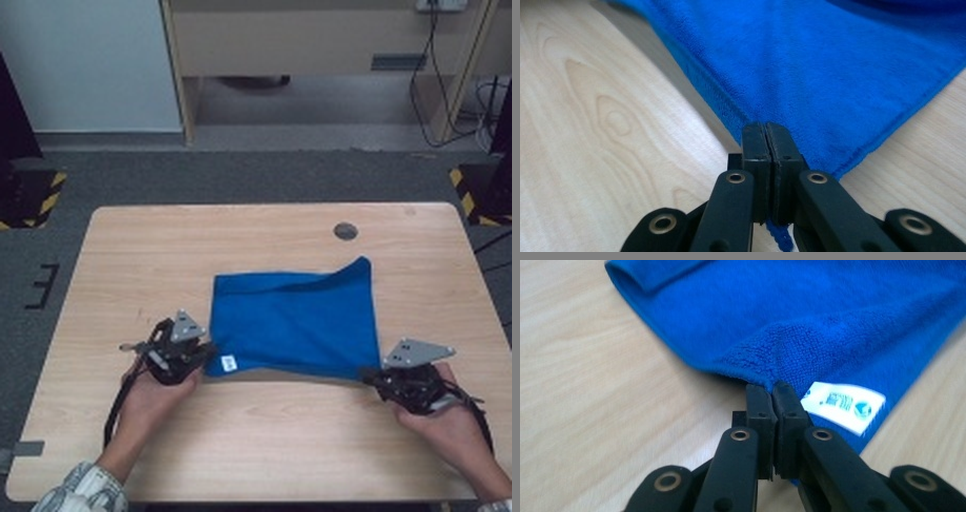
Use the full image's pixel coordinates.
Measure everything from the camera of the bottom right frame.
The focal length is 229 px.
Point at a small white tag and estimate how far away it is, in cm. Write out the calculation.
Position in the image: (842, 405)
Edges: (810, 386), (873, 416)
Size in pixels = √((873 - 810)² + (416 - 386)²) = 70 px
True size ≈ 3.3 cm
Depth = focal length × true size / size in pixels = 229 × 3.3 / 70 = 10.8 cm
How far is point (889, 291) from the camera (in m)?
0.170
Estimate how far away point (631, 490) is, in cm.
11.1
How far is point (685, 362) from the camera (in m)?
0.146
